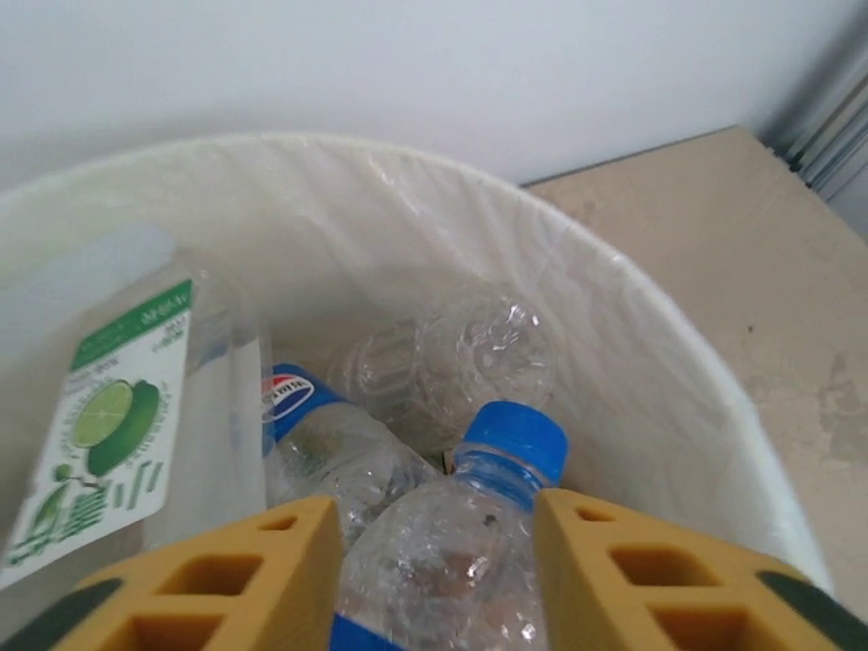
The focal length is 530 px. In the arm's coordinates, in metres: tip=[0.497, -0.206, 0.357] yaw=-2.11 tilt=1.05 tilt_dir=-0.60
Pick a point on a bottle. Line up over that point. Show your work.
Bottle: pixel (438, 575)
Going straight down, the gripper lands at: (419, 548)
Gap right in the picture ≈ 0.004 m
Gap up in the picture ≈ -0.005 m
Picture right, in the arm's axes = (cos(yaw), sin(yaw)) = (cos(-2.11), sin(-2.11)) = (-0.513, -0.858)
Picture up, in the arm's axes = (-sin(yaw), cos(yaw)) = (0.858, -0.513)
Move = gap right * picture right + gap up * picture up = 0.004 * (-0.513, -0.858) + (-0.005) * (0.858, -0.513) = (-0.006, -0.001) m
Target = tip + move = (0.497, -0.206) + (-0.006, -0.001) = (0.491, -0.207) m
Length of the move = sqrt((-0.006)^2 + (-0.001)^2) = 0.006 m
Lined up already (within 0.02 m)? 0.006 < 0.02, so yes
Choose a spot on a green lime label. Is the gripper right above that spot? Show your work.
Green lime label: pixel (101, 475)
Going straight down, the gripper lands at: (419, 548)
Gap right in the picture ≈ -0.086 m
Gap up in the picture ≈ 0.022 m
Picture right, in the arm's axes = (cos(yaw), sin(yaw)) = (cos(-2.11), sin(-2.11)) = (-0.513, -0.858)
Picture up, in the arm's axes = (-sin(yaw), cos(yaw)) = (0.858, -0.513)
Move = gap right * picture right + gap up * picture up = -0.086 * (-0.513, -0.858) + 0.022 * (0.858, -0.513) = (0.063, 0.063) m
Target = tip + move = (0.497, -0.206) + (0.063, 0.063) = (0.560, -0.143) m
Length of the move = sqrt(0.063^2 + 0.063^2) = 0.089 m
Lined up (within 0.02 m)? 0.089 >= 0.02, so no
